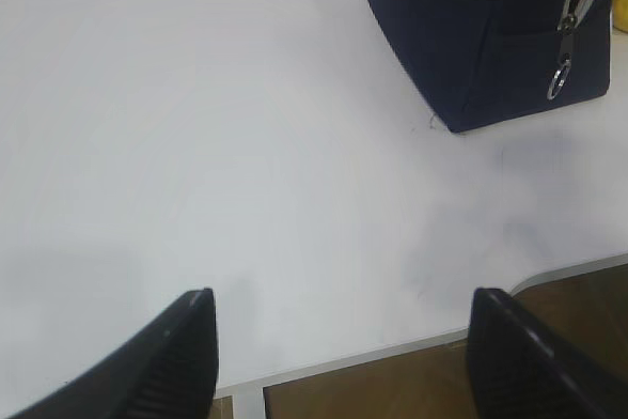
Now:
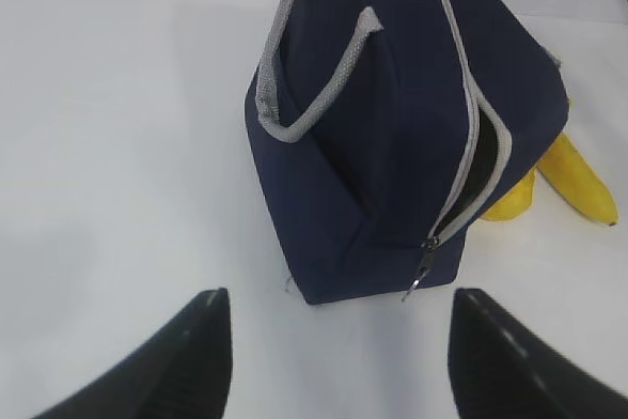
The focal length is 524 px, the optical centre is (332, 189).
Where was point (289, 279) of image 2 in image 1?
[433, 117]
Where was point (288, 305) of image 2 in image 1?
[435, 138]
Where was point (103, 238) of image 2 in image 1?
[264, 112]
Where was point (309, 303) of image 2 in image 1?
[454, 132]
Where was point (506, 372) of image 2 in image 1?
on the gripper
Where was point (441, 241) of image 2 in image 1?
[578, 18]
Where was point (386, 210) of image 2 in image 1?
out of view
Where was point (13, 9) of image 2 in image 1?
out of view
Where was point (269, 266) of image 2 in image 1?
[411, 111]
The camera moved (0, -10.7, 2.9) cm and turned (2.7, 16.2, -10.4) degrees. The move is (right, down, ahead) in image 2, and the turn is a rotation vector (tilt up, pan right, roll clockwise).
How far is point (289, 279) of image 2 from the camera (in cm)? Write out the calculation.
In image 1: (433, 117)
Lens distortion: small
Corrected for the turn = (433, 117) rotated by (-2.7, -16.2, 10.4) degrees = (293, 149)
Disparity in y = 149 - 279 = -130 px
Pixels from centre = 149 - 189 = -40 px
Depth = (focal length * move down - pixels from centre * move ahead) / disparity = (524 * (-10.7) - (-40) * 2.9) / (-130) = (-5606.8 - (-116)) / (-130) = -5490.8 / (-130) = 42.2 cm
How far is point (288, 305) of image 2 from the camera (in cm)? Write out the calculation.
In image 1: (435, 138)
Lens distortion: small
Corrected for the turn = (435, 138) rotated by (-2.7, -16.2, 10.4) degrees = (291, 169)
Disparity in y = 169 - 305 = -136 px
Pixels from centre = 169 - 189 = -20 px
Depth = (focal length * move down - pixels from centre * move ahead) / disparity = (524 * (-10.7) - (-20) * 2.9) / (-136) = (-5606.8 - (-58)) / (-136) = -5548.8 / (-136) = 40.8 cm
